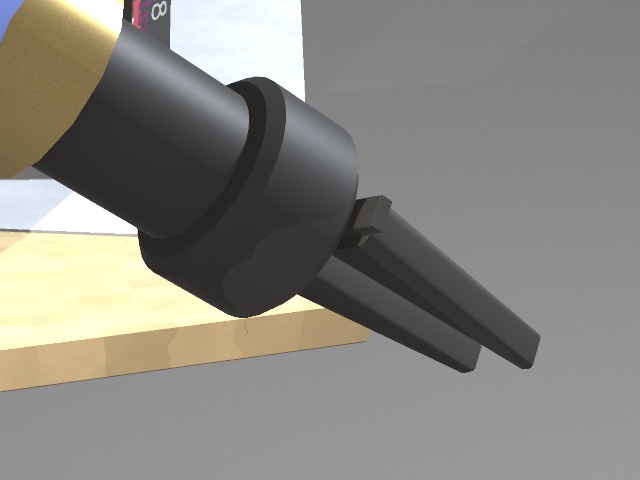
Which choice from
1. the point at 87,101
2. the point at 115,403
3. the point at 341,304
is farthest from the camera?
the point at 115,403

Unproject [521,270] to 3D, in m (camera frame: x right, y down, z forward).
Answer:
(0.249, 0.038, 2.179)

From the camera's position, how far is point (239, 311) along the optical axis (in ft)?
2.13

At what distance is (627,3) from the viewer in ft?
9.88

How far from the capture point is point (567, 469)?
5.975 feet

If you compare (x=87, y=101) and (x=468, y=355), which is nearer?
(x=87, y=101)

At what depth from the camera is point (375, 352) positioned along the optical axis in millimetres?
1994

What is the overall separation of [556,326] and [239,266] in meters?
1.48

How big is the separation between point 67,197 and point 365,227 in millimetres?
403

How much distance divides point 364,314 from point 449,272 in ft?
0.17

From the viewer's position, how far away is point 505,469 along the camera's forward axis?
1814 millimetres

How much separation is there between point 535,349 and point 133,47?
0.715 feet

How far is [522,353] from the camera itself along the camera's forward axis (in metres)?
0.71

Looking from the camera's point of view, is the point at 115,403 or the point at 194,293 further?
the point at 115,403

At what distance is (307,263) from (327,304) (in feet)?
0.27

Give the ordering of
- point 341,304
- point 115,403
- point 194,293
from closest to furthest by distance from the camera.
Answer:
point 194,293
point 341,304
point 115,403

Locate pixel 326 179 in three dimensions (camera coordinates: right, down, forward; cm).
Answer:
(0.2, -2.2, 63.1)

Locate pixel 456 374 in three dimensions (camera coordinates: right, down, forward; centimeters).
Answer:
(15.2, 15.0, 196.5)

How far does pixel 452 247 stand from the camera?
222.0cm

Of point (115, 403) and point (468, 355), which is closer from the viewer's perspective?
point (468, 355)

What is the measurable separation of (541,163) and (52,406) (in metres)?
0.88

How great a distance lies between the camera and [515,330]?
2.308 feet

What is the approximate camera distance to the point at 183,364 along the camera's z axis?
0.91 metres
